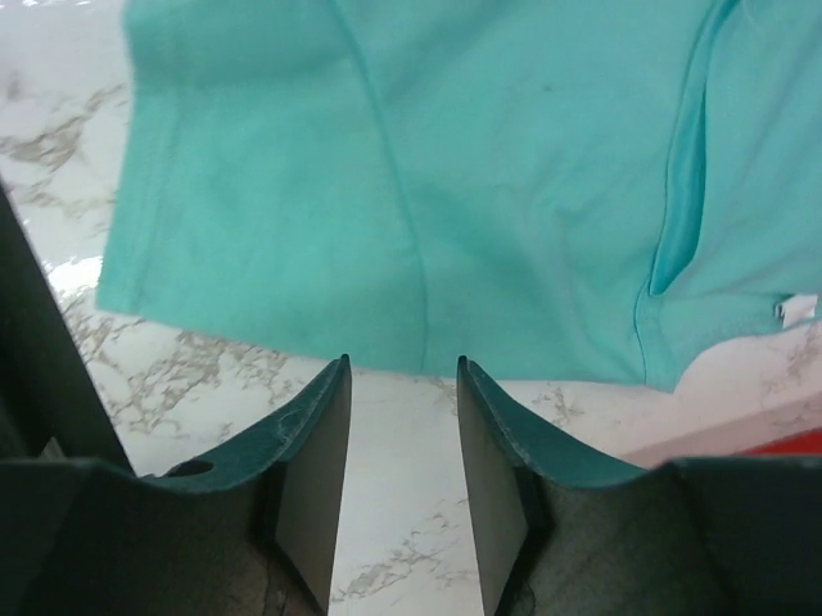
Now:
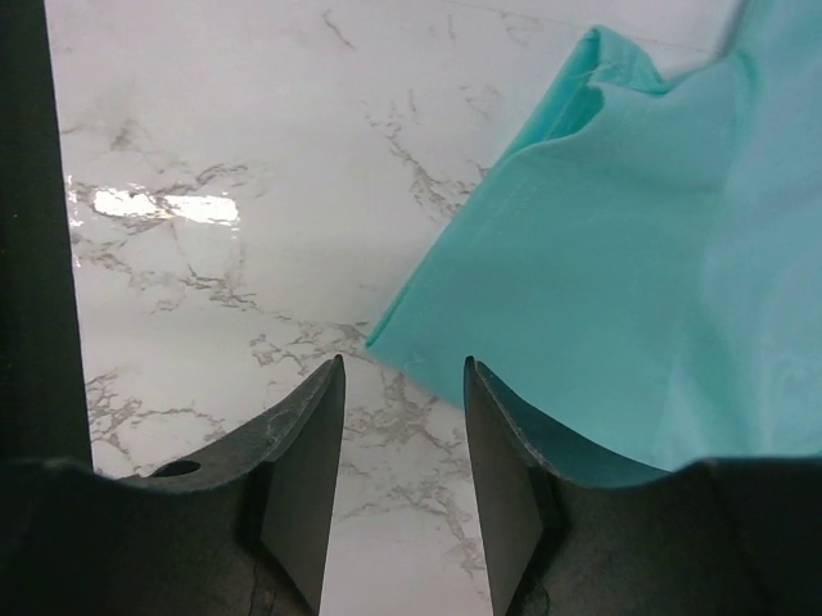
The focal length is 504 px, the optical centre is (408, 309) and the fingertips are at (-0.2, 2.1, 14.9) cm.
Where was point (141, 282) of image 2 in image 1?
[76, 211]
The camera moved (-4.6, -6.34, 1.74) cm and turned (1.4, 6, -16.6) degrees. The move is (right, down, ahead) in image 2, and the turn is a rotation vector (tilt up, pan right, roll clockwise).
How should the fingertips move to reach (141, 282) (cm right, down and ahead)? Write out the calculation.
Match in image 1: (76, 211)
Lens distortion: small
Corrected for the turn = (76, 211) rotated by (-1.4, -6, 16.6) degrees = (42, 112)
Disparity in y = 112 − 282 = -170 px
Pixels from centre = 112 − 309 = -197 px
Depth = (focal length × move down − pixels from centre × move ahead) ÷ disparity = (504 × (-6.34) − (-197) × 1.74) ÷ (-170) = (-3195.36 − (-342.78)) ÷ (-170) = -2852.58 ÷ (-170) = 16.8 cm
Right of the camera = (x − centre x) × depth ÷ focal length = (141 − 408) × 16.8 ÷ 504 = -8.9 cm
Down from the camera = (y − centre y) × depth ÷ focal length = (282 − 309) × 16.8 ÷ 504 = -0.9 cm
From the fingertips = (right, down, depth) − fingertips = (-8.9, -0.9, 16.8) − (-0.2, 2.1, 14.9) = (-8.7, -3.0, 1.9) cm
Is that point where the fingertips would close? no
